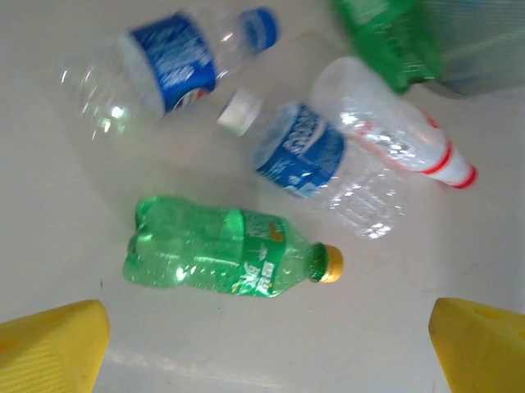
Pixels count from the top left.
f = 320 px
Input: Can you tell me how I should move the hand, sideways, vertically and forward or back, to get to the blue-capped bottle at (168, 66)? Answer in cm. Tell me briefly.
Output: 6.0 cm left, 5.8 cm up and 14.1 cm forward, gripper frame.
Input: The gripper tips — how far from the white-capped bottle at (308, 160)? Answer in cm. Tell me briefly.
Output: About 14.7 cm straight-line.
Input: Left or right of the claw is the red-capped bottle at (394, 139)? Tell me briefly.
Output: Looks like right.
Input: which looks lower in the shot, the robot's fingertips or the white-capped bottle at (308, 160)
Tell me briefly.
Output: In the shot, the robot's fingertips appear lower than the white-capped bottle at (308, 160).
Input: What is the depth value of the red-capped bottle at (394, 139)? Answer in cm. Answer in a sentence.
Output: The red-capped bottle at (394, 139) sits about 27.2 cm away.
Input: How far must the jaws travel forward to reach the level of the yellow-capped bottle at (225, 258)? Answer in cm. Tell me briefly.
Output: 9.8 cm more.
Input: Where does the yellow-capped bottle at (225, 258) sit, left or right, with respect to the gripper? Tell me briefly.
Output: Left for the yellow-capped bottle at (225, 258).
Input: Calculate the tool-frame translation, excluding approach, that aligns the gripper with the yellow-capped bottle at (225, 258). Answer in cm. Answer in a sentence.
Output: The sideways and vertical offset from the gripper's axis to the yellow-capped bottle at (225, 258) is 2.6 cm left and 5.2 cm down.
